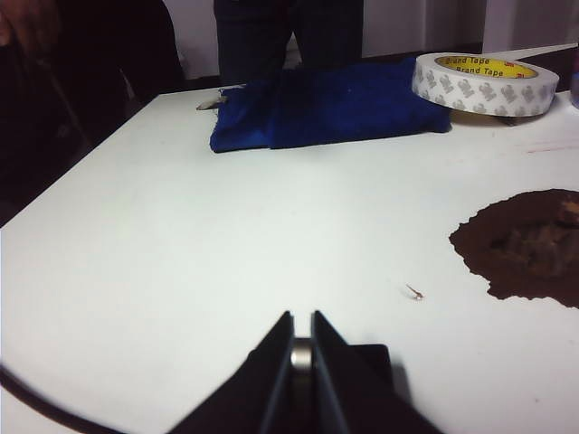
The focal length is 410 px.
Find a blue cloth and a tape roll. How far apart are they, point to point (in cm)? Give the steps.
Blue cloth: at (335, 108), depth ≈ 36.1 cm
Tape roll: at (484, 83), depth ≈ 30.0 cm
Offset in the image plane ≈ 10.2 cm
Depth offset = 36.1 - 30.0 = 6.1 cm
Distance = √(offset in the image plane² + depth offset²) = √(10.2² + 6.1²) = 11.9 cm
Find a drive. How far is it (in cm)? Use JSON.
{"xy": [300, 355], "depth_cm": 8.7}
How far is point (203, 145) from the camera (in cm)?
38.2
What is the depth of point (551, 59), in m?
0.398
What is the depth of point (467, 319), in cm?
17.5
